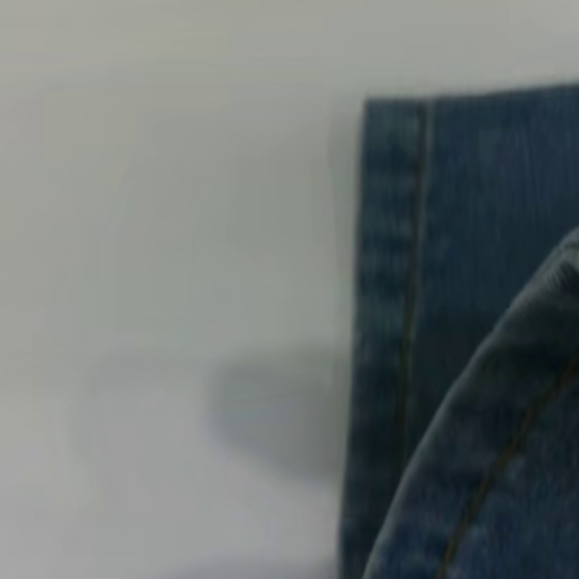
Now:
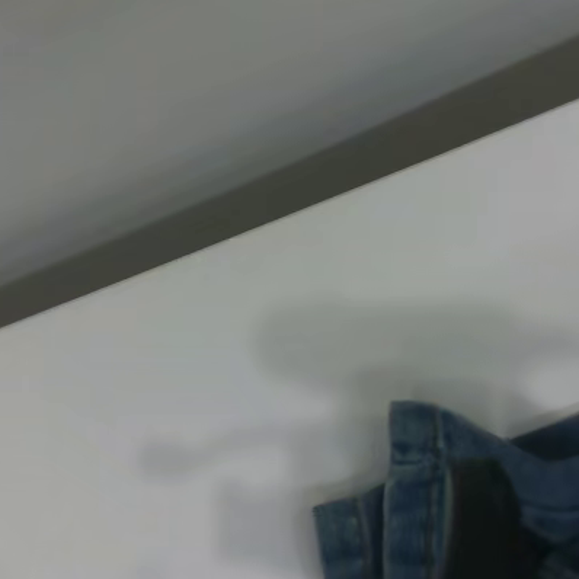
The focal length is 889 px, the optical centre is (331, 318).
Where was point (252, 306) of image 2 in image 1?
out of view
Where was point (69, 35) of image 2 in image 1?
out of view
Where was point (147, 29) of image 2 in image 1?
out of view
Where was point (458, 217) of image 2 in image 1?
out of view
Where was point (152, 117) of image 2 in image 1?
out of view
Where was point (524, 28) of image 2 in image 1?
out of view
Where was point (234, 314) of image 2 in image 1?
out of view
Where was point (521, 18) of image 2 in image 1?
out of view
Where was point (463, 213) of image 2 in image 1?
out of view
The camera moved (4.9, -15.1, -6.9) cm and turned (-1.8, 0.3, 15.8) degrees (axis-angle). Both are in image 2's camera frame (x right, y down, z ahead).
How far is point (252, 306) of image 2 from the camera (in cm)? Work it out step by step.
Match in image 1: out of view, so can't triangulate
Estimated depth ≈ 31.6 cm
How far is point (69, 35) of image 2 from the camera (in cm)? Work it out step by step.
Match in image 1: out of view, so can't triangulate
Estimated depth ≈ 37.9 cm
